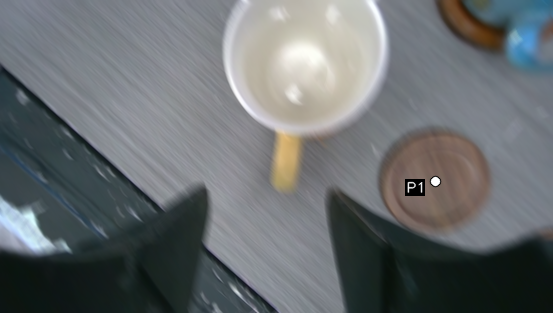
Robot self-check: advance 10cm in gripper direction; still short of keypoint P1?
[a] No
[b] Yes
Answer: [a] No
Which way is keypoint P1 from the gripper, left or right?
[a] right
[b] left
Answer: [a] right
